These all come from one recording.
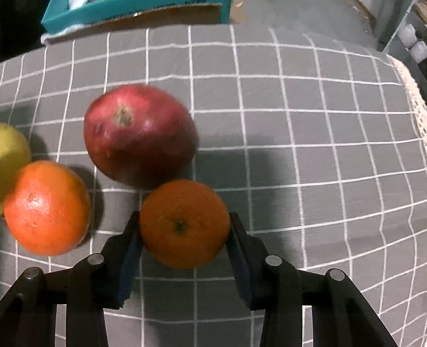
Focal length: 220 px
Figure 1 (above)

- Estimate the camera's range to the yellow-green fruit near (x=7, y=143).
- approx. 10.9 centimetres
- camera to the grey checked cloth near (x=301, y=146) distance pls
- approx. 17.2 centimetres
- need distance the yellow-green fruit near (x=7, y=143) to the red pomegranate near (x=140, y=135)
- approx. 11.2 centimetres
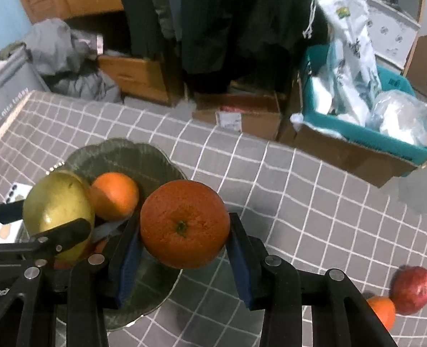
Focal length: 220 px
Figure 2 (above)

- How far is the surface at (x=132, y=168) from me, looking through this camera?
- approx. 29.0 centimetres
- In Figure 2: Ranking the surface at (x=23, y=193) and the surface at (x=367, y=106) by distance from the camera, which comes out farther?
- the surface at (x=367, y=106)
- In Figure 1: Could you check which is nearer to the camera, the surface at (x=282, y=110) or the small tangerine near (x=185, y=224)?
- the small tangerine near (x=185, y=224)
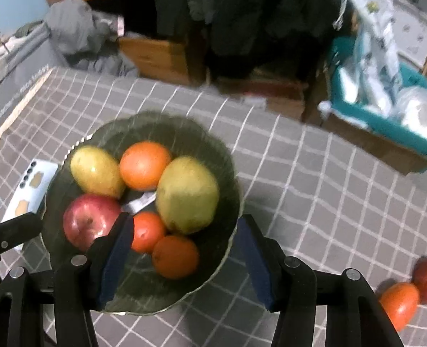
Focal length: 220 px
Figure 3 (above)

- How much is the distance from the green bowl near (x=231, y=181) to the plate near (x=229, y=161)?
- approx. 2.2 centimetres
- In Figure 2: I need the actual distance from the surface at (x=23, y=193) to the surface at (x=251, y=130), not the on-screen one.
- approx. 60.4 centimetres
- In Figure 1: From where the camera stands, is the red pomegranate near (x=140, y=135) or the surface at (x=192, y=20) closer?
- the red pomegranate near (x=140, y=135)
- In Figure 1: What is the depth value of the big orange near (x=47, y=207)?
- approx. 10.0 centimetres
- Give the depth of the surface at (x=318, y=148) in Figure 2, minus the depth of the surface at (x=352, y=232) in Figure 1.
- 28.9 centimetres
